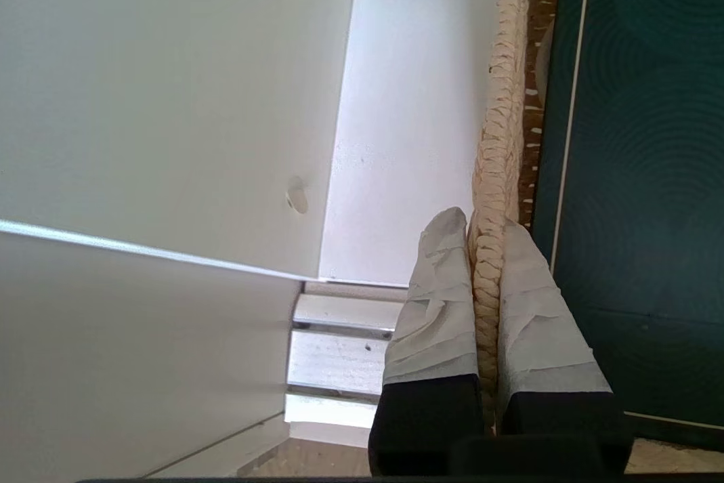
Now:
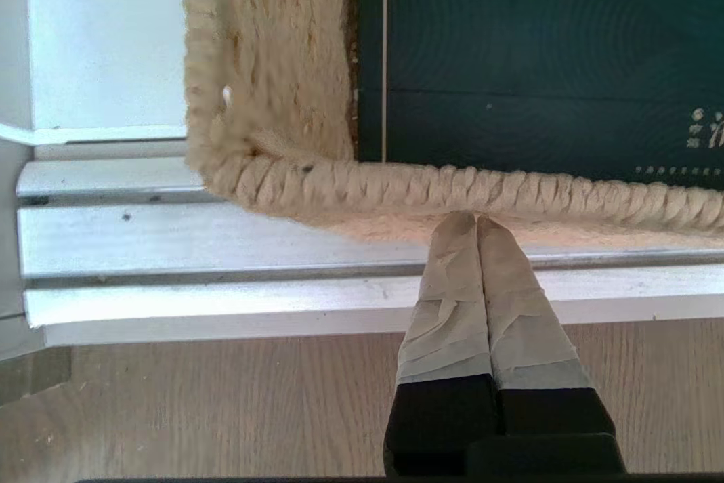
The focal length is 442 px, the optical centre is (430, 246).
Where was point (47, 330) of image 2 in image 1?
[292, 426]
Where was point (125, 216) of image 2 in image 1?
[367, 347]
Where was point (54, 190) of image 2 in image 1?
[319, 319]
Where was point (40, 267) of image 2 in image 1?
[299, 377]
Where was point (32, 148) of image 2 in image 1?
[303, 283]
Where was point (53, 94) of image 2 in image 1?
[332, 250]
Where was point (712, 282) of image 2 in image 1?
out of view
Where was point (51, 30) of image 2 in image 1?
[339, 204]
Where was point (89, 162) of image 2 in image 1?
[345, 300]
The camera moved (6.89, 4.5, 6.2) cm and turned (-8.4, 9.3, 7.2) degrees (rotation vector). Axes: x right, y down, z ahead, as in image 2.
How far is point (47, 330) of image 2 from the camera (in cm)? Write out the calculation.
Same point in image 1: (292, 426)
Lens distortion: small
With the camera's turn undone = (292, 426) rotated by (8.4, -9.3, -7.2) degrees = (239, 383)
Shift in x = 239 − 47 = 192 px
Pixels from centre = 239 − 430 = -191 px
Depth = (focal length × move right − pixels from centre × move ahead) / shift = (442 × 6.89 − (-191) × 6.2) / 192 = (3045.38 − (-1184.2)) / 192 = 4229.58 / 192 = 22.0 cm
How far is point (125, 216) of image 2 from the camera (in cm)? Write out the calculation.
Same point in image 1: (367, 347)
Lens distortion: small
With the camera's turn undone = (367, 347) rotated by (8.4, -9.3, -7.2) degrees = (303, 295)
Shift in x = 303 − 125 = 178 px
Pixels from centre = 303 − 430 = -127 px
Depth = (focal length × move right − pixels from centre × move ahead) / shift = (442 × 6.89 − (-127) × 6.2) / 178 = (3045.38 − (-787.4)) / 178 = 3832.78 / 178 = 21.5 cm
